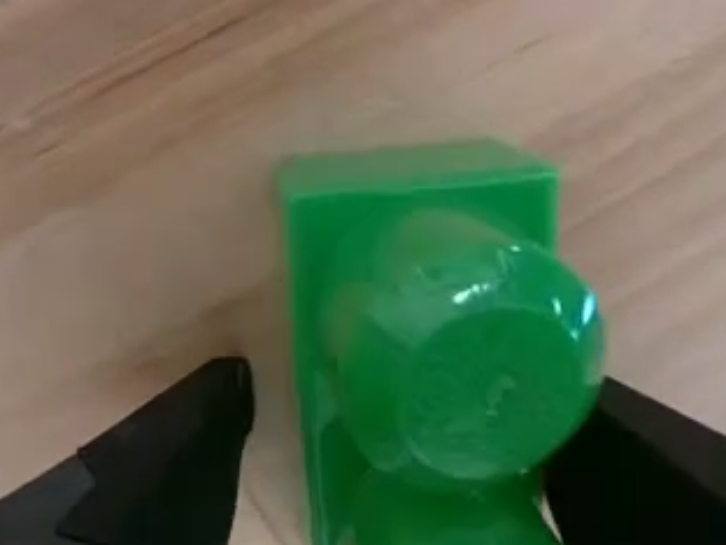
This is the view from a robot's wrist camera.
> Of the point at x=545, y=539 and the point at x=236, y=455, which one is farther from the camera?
The point at x=236, y=455.
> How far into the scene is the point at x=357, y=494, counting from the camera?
3.3 inches.
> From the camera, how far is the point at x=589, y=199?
4.2 inches.
